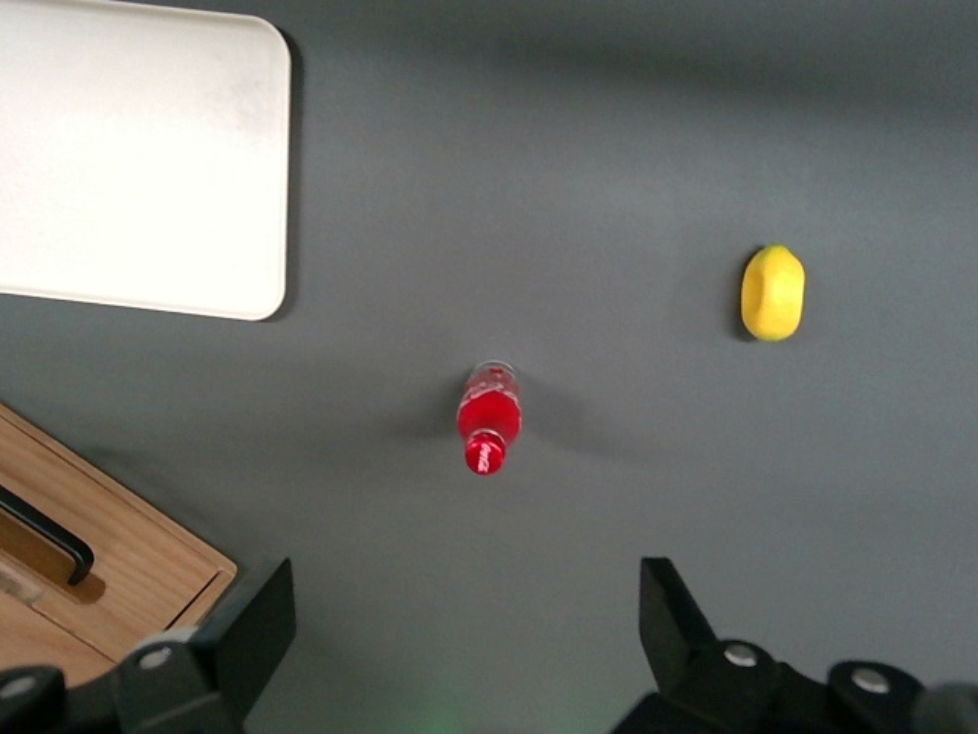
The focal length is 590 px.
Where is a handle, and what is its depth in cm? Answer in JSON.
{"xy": [66, 542], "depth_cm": 49.6}
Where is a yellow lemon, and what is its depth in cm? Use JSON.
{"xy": [772, 291], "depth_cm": 51.7}
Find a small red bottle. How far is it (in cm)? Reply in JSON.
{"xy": [491, 419], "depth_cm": 45.2}
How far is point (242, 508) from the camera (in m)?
0.635
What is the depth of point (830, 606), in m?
0.645
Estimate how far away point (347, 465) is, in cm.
62.0
